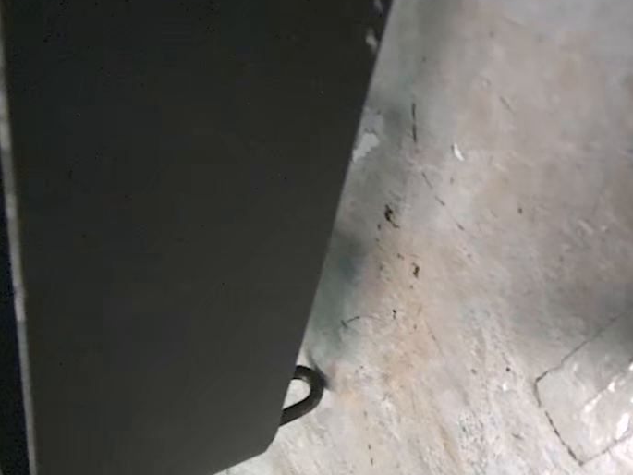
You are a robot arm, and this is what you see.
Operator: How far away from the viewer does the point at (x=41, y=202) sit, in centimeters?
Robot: Maybe 9.2 centimeters.
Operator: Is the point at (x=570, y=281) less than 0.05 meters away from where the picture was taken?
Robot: No.
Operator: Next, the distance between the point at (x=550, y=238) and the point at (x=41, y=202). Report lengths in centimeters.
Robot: Close to 7.7 centimeters.
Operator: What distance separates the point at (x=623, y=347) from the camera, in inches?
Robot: About 3.9 inches.
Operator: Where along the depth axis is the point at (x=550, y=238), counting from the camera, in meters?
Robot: Maybe 0.110 meters.
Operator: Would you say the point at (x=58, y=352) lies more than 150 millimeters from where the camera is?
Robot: No.
